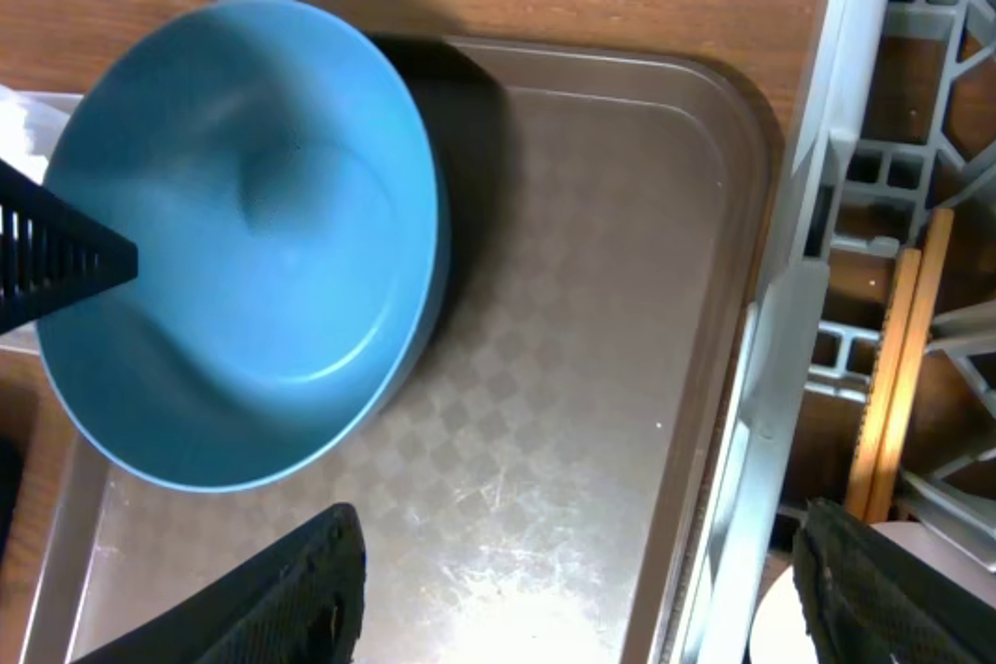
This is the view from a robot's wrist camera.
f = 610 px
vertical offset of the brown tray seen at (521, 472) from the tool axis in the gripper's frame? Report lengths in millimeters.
Move 87 mm down.
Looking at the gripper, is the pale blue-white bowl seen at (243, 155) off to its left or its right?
Left for the pale blue-white bowl seen at (243, 155).
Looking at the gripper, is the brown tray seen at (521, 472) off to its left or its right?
Left for the brown tray seen at (521, 472).
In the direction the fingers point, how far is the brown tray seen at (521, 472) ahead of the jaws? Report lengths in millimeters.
Still 133 mm.
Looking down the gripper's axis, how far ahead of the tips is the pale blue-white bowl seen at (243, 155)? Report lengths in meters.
0.234 m in the pointing direction.
